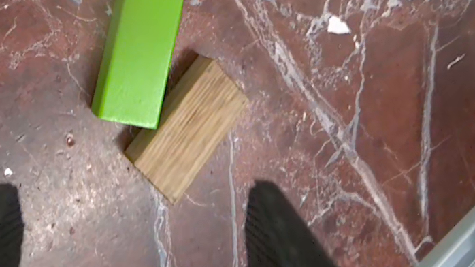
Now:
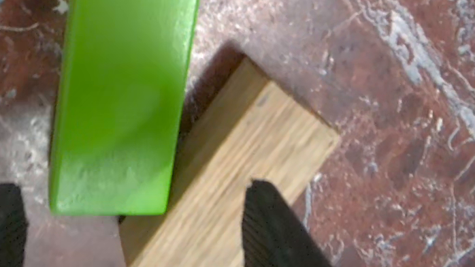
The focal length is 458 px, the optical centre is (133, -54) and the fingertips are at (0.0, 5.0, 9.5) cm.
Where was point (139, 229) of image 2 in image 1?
[142, 139]
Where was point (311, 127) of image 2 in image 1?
[233, 90]
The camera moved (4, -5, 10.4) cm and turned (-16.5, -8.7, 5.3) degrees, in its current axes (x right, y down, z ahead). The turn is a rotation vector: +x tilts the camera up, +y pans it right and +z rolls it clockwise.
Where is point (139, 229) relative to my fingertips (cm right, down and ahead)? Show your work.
Match in image 1: (142, 139)
Lens distortion: small
With the camera's turn undone = (142, 139) rotated by (16.5, 8.7, -5.3) degrees = (220, -6)
Disparity in y = -6 - 229 = -235 px
Pixels from centre = -6 - (-54) = 48 px
Depth = (focal length * move down - pixels from centre * move ahead) / disparity = (458 * (-5) - 48 * 10.4) / (-235) = (-2290 - 499.2) / (-235) = -2789.2 / (-235) = 11.9 cm
Right of the camera ~ 0.2 cm
Down from the camera ~ 6.9 cm
From the fingertips = (right, down, depth) - fingertips = (0.2, 6.9, 11.9) - (0.0, 5.0, 9.5) = (0.2, 1.9, 2.4) cm
If I closed now, would that point be between the fingertips? no
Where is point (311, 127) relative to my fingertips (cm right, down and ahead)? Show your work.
Match in image 1: (233, 90)
Lens distortion: small
With the camera's turn undone = (233, 90) rotated by (16.5, 8.7, -5.3) degrees = (310, -56)
Disparity in y = -56 - 127 = -183 px
Pixels from centre = -56 - (-54) = -2 px
Depth = (focal length * move down - pixels from centre * move ahead) / disparity = (458 * (-5) - (-2) * 10.4) / (-183) = (-2290 - (-20.8)) / (-183) = -2269.2 / (-183) = 12.4 cm
Right of the camera ~ 4.8 cm
Down from the camera ~ 4.6 cm
From the fingertips = (right, down, depth) - fingertips = (4.8, 4.6, 12.4) - (0.0, 5.0, 9.5) = (4.8, -0.4, 2.9) cm
If I closed now, would that point be between the fingertips? no
